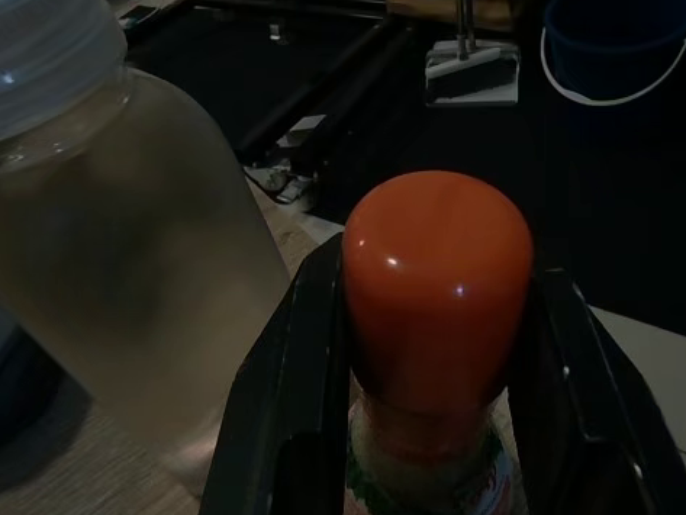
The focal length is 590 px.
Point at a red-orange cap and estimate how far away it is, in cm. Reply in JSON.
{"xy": [438, 248], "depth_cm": 7.4}
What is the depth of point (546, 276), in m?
0.08
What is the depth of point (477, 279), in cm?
7.3
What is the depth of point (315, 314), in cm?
7.5
